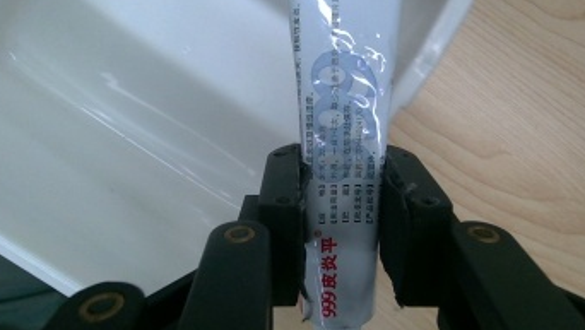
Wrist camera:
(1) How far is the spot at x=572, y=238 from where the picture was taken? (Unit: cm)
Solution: roughly 24.5 cm
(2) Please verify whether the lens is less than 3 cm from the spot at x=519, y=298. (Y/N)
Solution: N
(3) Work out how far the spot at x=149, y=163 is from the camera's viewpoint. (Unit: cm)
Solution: roughly 26.4 cm
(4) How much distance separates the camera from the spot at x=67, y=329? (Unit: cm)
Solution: roughly 5.5 cm
